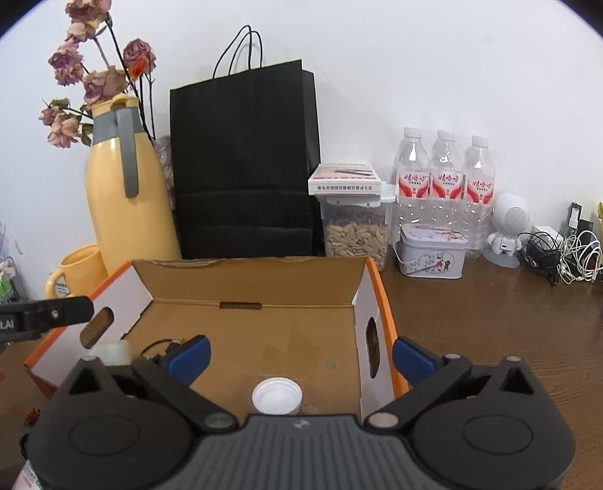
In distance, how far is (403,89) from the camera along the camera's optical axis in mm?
400

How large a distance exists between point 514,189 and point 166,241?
0.653 m

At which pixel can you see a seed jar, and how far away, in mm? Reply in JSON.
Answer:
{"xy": [356, 234], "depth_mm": 412}

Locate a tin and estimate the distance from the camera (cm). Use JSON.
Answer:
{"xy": [433, 252], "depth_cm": 39.2}

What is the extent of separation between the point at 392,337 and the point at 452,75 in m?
0.482

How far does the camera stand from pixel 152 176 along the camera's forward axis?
0.360 m

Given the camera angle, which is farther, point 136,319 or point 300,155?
point 300,155

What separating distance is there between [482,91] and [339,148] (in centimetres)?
31.0

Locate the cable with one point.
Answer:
(162, 346)

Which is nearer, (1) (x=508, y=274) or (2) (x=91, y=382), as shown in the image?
(2) (x=91, y=382)

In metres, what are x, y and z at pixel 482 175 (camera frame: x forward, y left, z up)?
(0.394, -0.312, 0.168)

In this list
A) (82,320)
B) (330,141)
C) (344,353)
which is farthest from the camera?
(330,141)

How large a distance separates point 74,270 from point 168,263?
0.206 metres

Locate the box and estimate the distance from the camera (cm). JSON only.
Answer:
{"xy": [245, 283], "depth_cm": 35.0}

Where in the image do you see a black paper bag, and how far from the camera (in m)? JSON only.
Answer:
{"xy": [245, 161], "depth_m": 0.417}

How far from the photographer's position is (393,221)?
455mm

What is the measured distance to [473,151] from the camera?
39.9 cm

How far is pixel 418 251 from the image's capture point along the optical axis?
397 millimetres

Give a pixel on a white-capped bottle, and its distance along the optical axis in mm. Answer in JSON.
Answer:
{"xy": [277, 395], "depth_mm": 217}

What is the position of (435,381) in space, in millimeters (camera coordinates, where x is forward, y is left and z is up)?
(71, -39, -32)

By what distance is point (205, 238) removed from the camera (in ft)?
1.621

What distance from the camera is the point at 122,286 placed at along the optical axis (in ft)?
1.064

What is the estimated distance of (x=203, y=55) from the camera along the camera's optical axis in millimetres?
426
